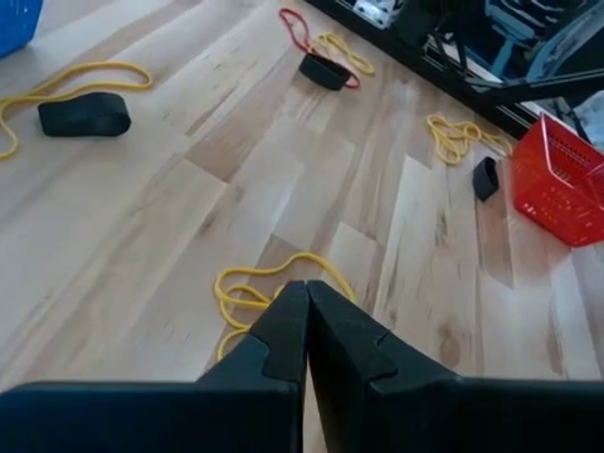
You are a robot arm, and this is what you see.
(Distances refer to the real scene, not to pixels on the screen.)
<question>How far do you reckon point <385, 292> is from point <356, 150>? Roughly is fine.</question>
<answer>Approximately 15cm.</answer>
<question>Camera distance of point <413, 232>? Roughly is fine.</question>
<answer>I'd estimate 36cm.</answer>
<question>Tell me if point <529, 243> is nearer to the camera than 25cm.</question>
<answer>no</answer>
